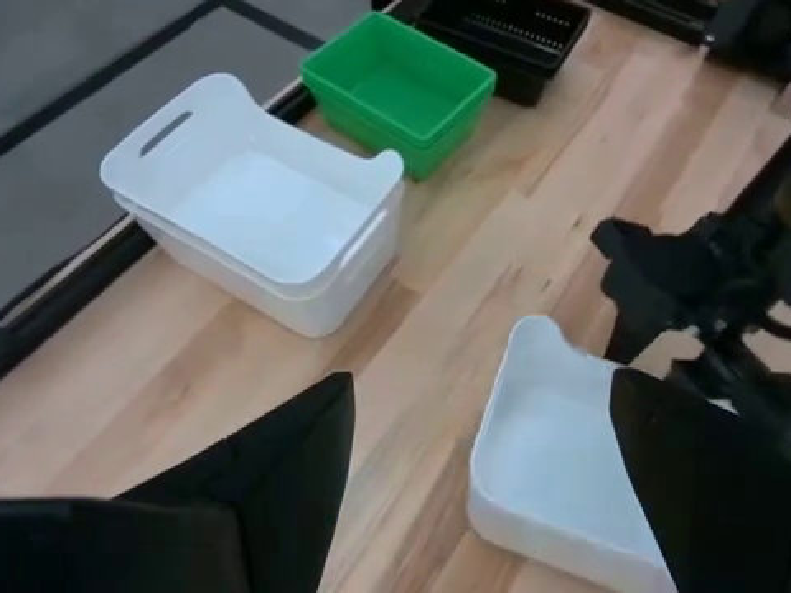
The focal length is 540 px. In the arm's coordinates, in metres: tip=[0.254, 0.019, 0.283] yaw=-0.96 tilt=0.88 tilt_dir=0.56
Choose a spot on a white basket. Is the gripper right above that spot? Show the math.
White basket: pixel (266, 206)
Going straight down, the gripper lands at: (420, 548)
Error right in the image ≈ -0.147 m
Error up in the image ≈ 0.285 m
Image right, in the arm's axes = (cos(yaw), sin(yaw)) = (cos(-0.96), sin(-0.96)) = (0.574, -0.819)
Image up, in the arm's axes = (-sin(yaw), cos(yaw)) = (0.819, 0.574)
Move = error right · image right + error up · image up = -0.147 · (0.574, -0.819) + 0.285 · (0.819, 0.574) = (0.149, 0.284) m
New position = tip + move = (0.254, 0.019) + (0.149, 0.284) = (0.403, 0.303) m
Distance to move = √(0.149² + 0.284²) = 0.321 m
Lined up (within 0.02 m)? 0.321 ≥ 0.02, so no
